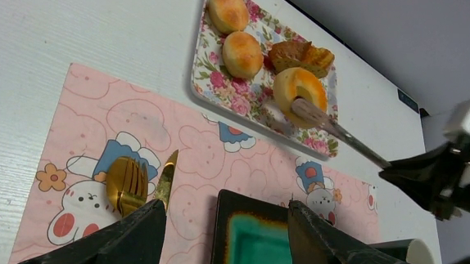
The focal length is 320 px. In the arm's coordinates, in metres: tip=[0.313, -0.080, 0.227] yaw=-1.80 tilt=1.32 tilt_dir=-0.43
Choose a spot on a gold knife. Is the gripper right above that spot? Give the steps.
Gold knife: at (162, 193)
Spot straight below the gripper: (95, 250)
Offset right in the image ≈ 0.060 m
Offset up in the image ≈ 0.067 m
Image right, in the arm's axes = (cos(yaw), sin(yaw)) = (cos(-1.80), sin(-1.80)) = (-0.227, -0.974)
Image up, in the arm's axes = (-sin(yaw), cos(yaw)) = (0.974, -0.227)
Move = offset right · image right + offset up · image up = 0.060 · (-0.227, -0.974) + 0.067 · (0.974, -0.227) = (0.052, -0.074) m
Target = tip + move = (0.313, -0.080) + (0.052, -0.074) = (0.365, -0.154) m
Length of the move = √(0.052² + (-0.074)²) = 0.090 m
Lined up (within 0.02 m)? 0.090 ≥ 0.02, so no
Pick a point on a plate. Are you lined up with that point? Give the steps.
Plate: at (247, 98)
Spot straight below the gripper: (95, 250)
Offset right in the image ≈ 0.176 m
Offset up in the image ≈ 0.233 m
Image right, in the arm's axes = (cos(yaw), sin(yaw)) = (cos(-1.80), sin(-1.80)) = (-0.227, -0.974)
Image up, in the arm's axes = (-sin(yaw), cos(yaw)) = (0.974, -0.227)
Move = offset right · image right + offset up · image up = 0.176 · (-0.227, -0.974) + 0.233 · (0.974, -0.227) = (0.187, -0.224) m
Target = tip + move = (0.313, -0.080) + (0.187, -0.224) = (0.500, -0.304) m
Length of the move = √(0.187² + (-0.224)²) = 0.292 m
Lined up (within 0.02 m)? 0.292 ≥ 0.02, so no
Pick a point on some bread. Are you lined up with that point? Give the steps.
Bread: at (228, 8)
Spot straight below the gripper: (95, 250)
Offset right in the image ≈ 0.108 m
Offset up in the image ≈ 0.332 m
Image right, in the arm's axes = (cos(yaw), sin(yaw)) = (cos(-1.80), sin(-1.80)) = (-0.227, -0.974)
Image up, in the arm's axes = (-sin(yaw), cos(yaw)) = (0.974, -0.227)
Move = offset right · image right + offset up · image up = 0.108 · (-0.227, -0.974) + 0.332 · (0.974, -0.227) = (0.299, -0.181) m
Target = tip + move = (0.313, -0.080) + (0.299, -0.181) = (0.612, -0.261) m
Length of the move = √(0.299² + (-0.181)²) = 0.350 m
Lined up (within 0.02 m)? 0.350 ≥ 0.02, so no
